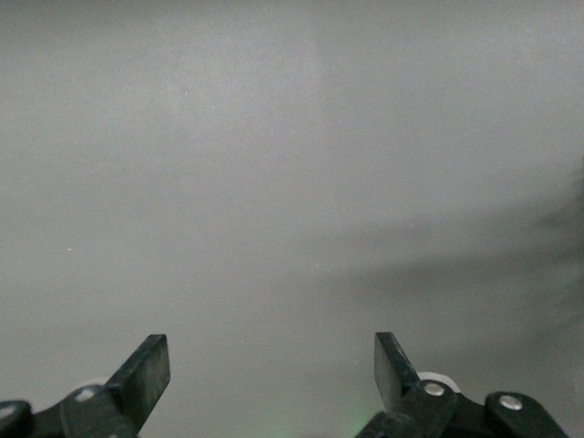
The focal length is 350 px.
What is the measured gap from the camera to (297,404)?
614mm

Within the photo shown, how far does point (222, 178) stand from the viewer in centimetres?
53.5

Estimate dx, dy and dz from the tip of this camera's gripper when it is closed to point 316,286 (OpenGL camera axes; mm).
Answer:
(44, -40, -402)

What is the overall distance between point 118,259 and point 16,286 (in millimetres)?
186

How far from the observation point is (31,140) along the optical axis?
53.3 cm

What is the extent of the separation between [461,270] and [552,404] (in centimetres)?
29.4

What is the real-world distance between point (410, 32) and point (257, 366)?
565 mm

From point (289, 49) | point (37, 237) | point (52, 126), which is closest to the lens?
point (289, 49)

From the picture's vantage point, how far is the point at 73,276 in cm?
57.9

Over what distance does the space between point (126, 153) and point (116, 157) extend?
0.056 feet

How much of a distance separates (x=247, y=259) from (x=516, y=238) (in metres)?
0.41

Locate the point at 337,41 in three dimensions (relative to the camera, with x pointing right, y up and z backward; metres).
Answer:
(0.059, 0.252, -0.488)

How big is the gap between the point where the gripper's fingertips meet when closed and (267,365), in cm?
47.3

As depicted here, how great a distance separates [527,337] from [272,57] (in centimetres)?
59.1

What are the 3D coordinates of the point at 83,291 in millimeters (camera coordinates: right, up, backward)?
(-352, -114, -584)

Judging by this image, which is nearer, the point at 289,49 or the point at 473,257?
the point at 289,49

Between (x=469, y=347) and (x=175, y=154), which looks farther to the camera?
(x=469, y=347)

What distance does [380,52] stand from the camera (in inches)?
19.24

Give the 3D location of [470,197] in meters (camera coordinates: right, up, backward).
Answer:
(0.263, 0.038, -0.527)

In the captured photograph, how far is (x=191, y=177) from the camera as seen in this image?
1.759ft

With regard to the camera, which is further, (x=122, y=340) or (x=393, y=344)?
(x=122, y=340)

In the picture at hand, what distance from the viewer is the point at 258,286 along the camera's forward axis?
1.870 feet

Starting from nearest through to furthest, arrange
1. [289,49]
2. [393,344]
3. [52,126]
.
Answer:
[393,344]
[289,49]
[52,126]

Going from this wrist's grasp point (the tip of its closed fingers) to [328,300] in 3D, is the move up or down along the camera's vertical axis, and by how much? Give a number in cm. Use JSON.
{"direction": "down", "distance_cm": 6.3}

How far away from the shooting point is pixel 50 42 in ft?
1.65

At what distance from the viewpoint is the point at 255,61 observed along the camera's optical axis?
0.50 m

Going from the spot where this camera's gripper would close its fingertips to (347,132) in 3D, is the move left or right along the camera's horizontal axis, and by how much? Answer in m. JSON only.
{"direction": "right", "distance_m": 0.086}
